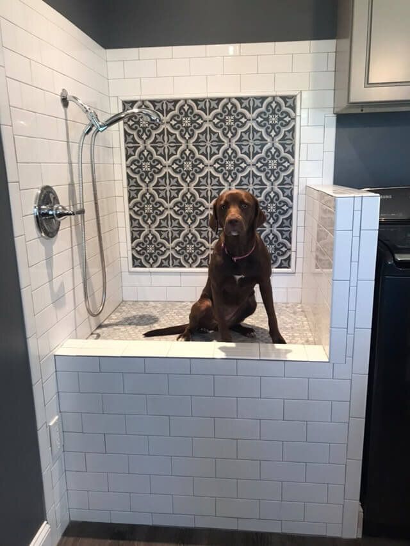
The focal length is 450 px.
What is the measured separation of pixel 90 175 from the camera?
6.60 ft

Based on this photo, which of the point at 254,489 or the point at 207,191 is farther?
the point at 207,191

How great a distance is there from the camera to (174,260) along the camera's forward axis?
246 centimetres

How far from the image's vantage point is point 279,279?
7.98 feet

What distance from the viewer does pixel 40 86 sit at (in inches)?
60.6

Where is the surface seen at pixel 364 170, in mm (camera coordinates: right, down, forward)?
(806, -521, 2266)

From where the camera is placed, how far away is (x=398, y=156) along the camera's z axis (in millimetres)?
2236

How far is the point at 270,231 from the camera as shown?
236 cm

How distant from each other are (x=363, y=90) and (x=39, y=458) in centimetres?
190

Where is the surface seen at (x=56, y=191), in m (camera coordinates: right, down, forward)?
(-0.55, -0.30, 1.66)

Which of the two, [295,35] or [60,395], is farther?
[295,35]

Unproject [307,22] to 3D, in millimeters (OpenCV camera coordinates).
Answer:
(490, -1195, 2133)

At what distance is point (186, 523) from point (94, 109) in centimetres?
180

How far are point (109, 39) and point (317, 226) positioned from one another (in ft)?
4.62

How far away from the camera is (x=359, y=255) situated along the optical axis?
1.44 meters

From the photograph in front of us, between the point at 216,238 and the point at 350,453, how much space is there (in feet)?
4.12

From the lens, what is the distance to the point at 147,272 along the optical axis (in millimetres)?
2484

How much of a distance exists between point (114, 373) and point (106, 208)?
96cm

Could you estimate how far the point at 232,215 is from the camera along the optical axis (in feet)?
5.37

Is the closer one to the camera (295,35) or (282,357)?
(282,357)

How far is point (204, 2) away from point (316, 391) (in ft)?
6.10
